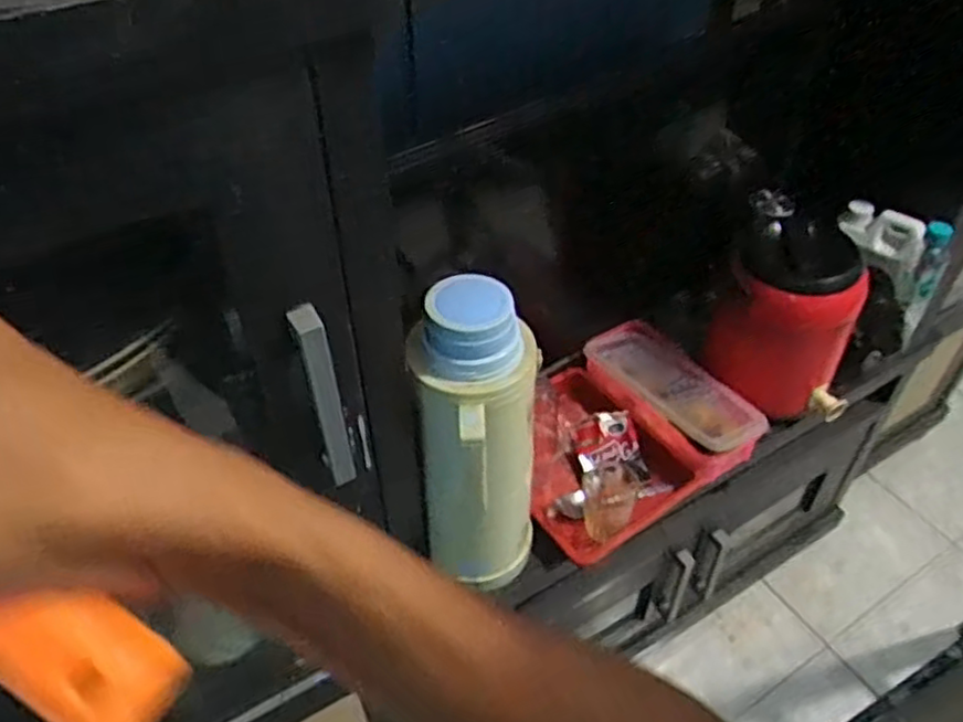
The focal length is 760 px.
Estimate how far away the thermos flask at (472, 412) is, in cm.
78.6
